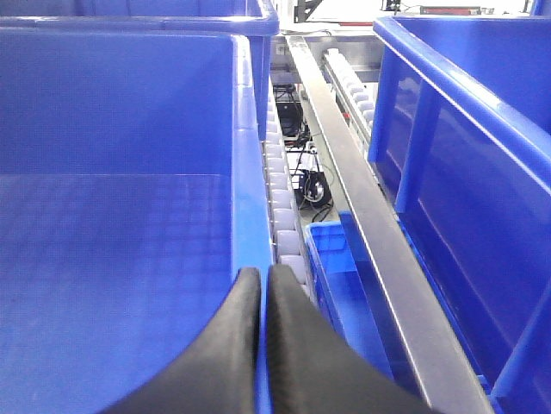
[request] Where along the depth axis is the blue bin near (129,258), counting from the camera?
[reply] 37 centimeters.
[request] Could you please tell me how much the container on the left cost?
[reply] I'm sorry, but I can't tell its price from the photo.
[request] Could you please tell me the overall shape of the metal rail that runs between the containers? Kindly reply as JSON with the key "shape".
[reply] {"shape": "long and straight"}
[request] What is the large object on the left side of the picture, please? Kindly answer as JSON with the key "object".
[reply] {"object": "blue bin"}
